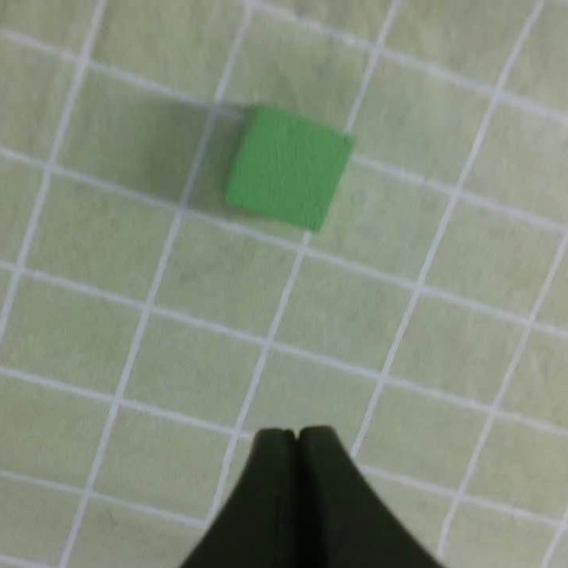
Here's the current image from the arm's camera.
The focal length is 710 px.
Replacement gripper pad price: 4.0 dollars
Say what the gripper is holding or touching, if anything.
The gripper isn't holding or touching anything.
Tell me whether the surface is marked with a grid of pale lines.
Yes, pale lines form a grid across the surface.
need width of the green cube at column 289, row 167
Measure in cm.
3.4
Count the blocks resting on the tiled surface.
There is one block.
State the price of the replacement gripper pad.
4.0 dollars
